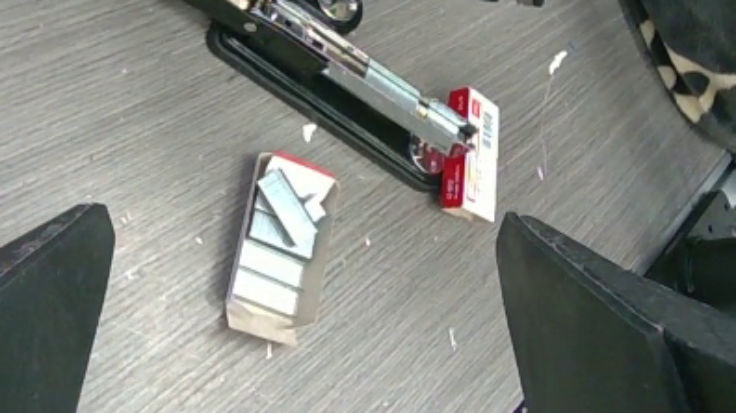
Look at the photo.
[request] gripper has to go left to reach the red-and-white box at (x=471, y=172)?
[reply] No.
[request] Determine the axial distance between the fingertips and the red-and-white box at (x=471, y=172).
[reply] 6.1 in.
